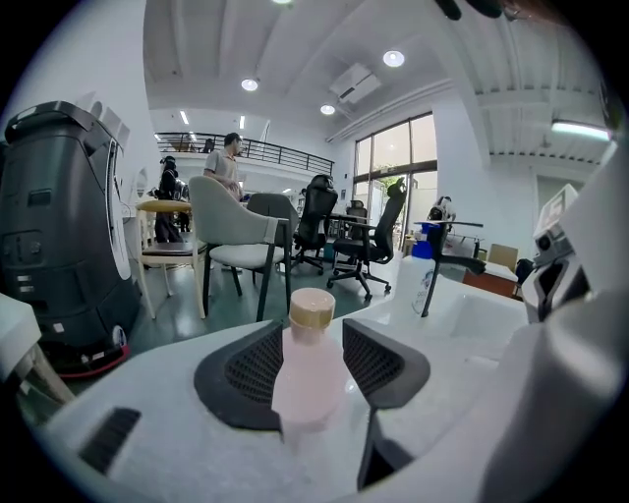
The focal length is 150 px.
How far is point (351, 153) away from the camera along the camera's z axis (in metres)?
5.85

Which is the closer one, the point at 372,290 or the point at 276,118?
the point at 372,290

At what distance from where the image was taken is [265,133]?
5031mm

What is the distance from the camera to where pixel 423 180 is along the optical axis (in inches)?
144.01

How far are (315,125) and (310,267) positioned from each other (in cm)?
698.9

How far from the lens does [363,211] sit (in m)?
2.78

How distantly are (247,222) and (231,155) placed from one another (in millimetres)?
1313

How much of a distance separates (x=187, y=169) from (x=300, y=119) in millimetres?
4975

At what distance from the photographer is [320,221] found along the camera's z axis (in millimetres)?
1684

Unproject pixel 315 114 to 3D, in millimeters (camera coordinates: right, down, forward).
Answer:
(61, -6109, 5340)

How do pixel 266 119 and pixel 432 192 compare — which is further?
pixel 266 119

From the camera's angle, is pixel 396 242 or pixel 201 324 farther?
pixel 396 242

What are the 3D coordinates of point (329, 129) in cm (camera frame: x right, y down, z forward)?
(73.2, -583.2, 602.2)

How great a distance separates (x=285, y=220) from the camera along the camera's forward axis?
2.372 ft

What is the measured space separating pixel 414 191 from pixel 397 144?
184.9 cm

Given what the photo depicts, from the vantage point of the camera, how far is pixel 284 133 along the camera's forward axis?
530.9cm

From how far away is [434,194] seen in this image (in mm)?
3378
